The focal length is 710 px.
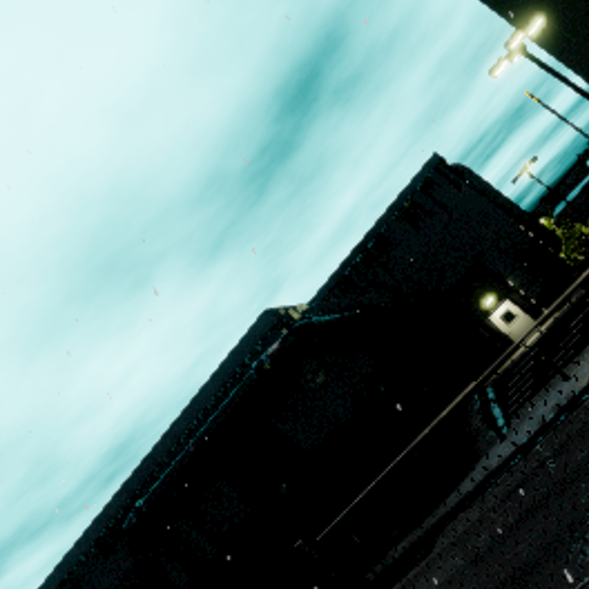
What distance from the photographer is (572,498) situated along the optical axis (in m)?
15.6

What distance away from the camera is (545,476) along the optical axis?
1942cm

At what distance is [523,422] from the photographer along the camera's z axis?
29.1 m

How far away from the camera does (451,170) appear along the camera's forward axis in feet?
215

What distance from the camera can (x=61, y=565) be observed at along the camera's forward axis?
35.2 metres
